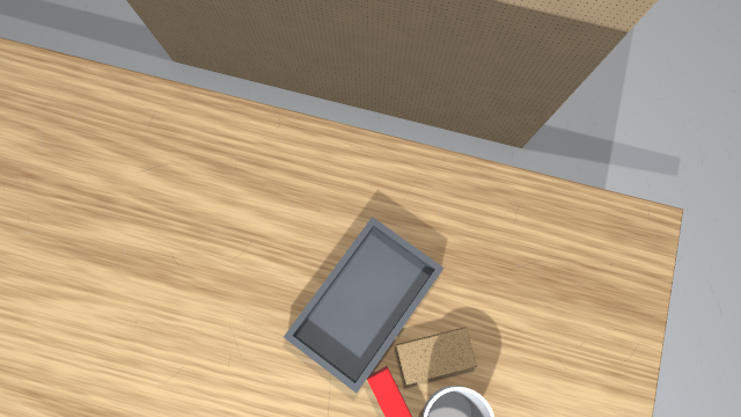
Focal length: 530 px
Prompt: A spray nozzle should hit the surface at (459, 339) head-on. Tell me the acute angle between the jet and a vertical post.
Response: 0°

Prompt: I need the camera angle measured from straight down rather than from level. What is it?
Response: 11°

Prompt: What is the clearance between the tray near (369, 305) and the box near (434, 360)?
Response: 0.5 centimeters

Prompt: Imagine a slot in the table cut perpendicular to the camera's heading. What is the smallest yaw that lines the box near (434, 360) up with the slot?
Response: 14°

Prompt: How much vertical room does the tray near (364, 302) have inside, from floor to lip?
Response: 1.8 centimeters

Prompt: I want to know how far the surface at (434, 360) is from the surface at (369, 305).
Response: 7.6 centimeters

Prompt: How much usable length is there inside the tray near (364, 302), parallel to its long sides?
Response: 12.2 centimeters

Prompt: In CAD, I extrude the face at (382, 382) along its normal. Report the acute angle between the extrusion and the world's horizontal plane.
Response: 90°

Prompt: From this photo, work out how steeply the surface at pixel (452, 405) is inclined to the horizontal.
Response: 0°

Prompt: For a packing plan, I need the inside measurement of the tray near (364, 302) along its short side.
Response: 6.9 centimeters

